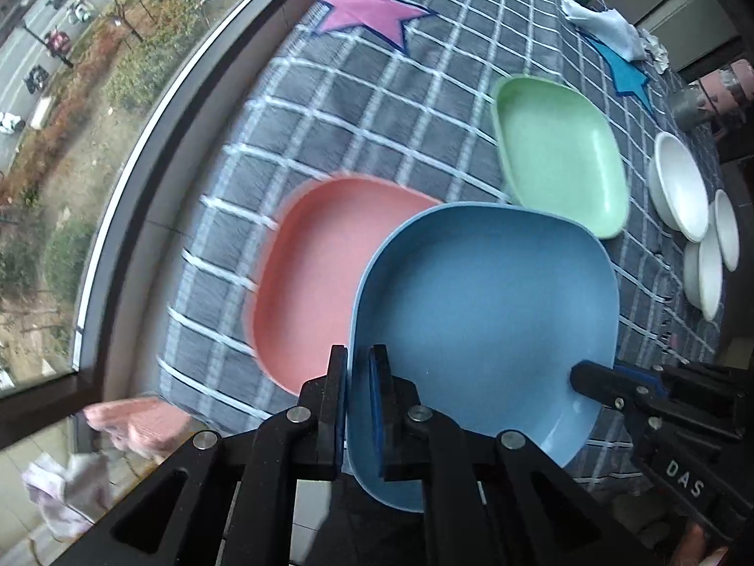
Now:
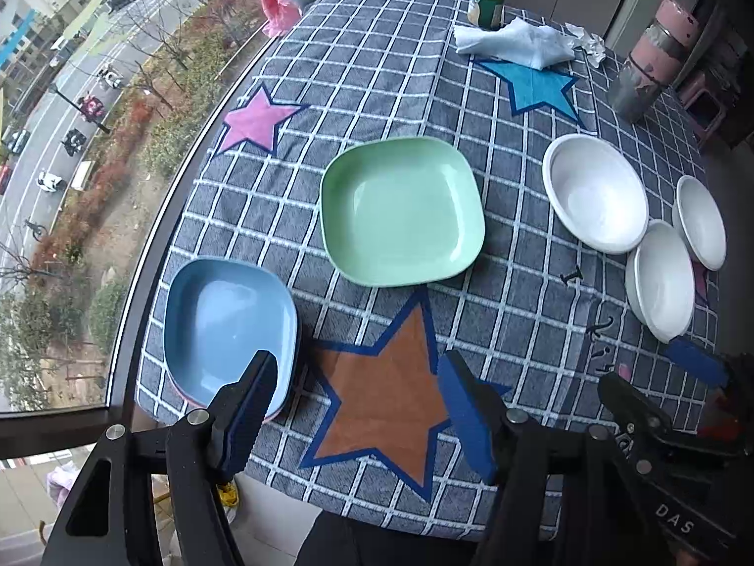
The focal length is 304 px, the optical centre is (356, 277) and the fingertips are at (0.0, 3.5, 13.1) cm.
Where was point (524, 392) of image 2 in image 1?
[627, 351]
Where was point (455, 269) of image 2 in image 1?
[610, 229]
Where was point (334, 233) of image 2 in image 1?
[510, 161]
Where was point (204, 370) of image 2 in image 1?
[302, 339]
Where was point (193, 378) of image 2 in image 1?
[286, 355]
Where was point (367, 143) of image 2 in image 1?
[518, 76]
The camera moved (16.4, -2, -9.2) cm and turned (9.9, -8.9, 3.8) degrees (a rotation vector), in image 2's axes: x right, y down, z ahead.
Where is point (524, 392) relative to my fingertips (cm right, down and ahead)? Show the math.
In image 1: (627, 351)
Lens distortion: too large to triangulate
Depth by eye ≈ 25.6 cm
Right of the camera ≈ 16.8 cm
Down from the camera ≈ 11.6 cm
Offset = (right, down, depth) − fingertips = (16.8, 11.6, 25.6) − (0.0, 3.5, 13.1) = (16.8, 8.1, 12.5) cm
Would the fingertips close on that exact spot? no
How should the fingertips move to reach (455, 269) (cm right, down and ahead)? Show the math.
In image 1: (610, 229)
Lens distortion: too large to triangulate
Depth by eye ≈ 26.2 cm
Right of the camera ≈ 8.8 cm
Down from the camera ≈ -0.7 cm
Offset = (right, down, depth) − fingertips = (8.8, -0.7, 26.2) − (0.0, 3.5, 13.1) = (8.8, -4.2, 13.1) cm
Would the fingertips close on that exact spot? no
